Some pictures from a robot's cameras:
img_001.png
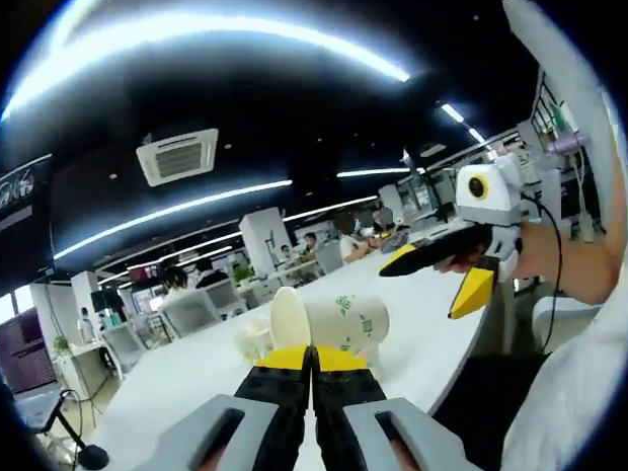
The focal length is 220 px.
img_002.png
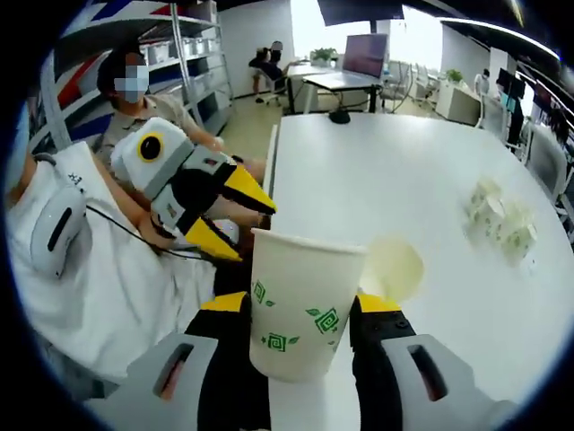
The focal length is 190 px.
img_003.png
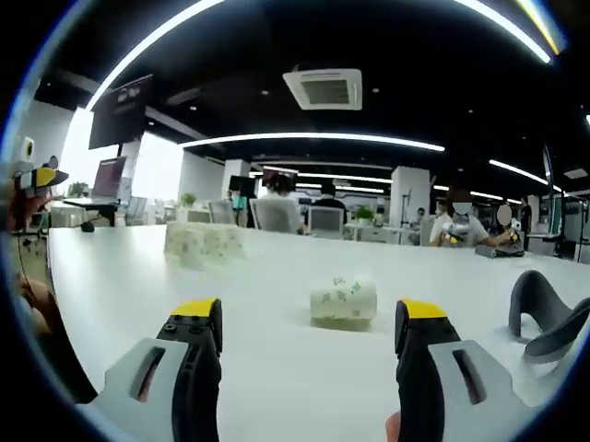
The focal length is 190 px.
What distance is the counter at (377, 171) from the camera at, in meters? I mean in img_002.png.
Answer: 0.40m
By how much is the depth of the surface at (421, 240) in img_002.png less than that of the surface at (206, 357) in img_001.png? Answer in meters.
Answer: 0.31m
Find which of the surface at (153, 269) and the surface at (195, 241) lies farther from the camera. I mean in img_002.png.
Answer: The surface at (153, 269)
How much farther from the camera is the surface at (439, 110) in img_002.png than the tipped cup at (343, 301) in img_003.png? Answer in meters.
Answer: 2.61m
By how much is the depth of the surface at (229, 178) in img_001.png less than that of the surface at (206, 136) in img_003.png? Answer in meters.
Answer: 1.17m
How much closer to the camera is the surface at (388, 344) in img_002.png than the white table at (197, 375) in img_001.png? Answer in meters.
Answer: 0.40m
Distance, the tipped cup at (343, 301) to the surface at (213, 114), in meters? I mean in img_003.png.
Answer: 4.67m
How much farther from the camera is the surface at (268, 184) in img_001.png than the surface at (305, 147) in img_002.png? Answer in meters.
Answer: 3.65m
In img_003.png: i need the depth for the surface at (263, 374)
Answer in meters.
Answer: 0.14m
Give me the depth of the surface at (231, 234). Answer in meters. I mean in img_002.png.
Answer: 0.44m
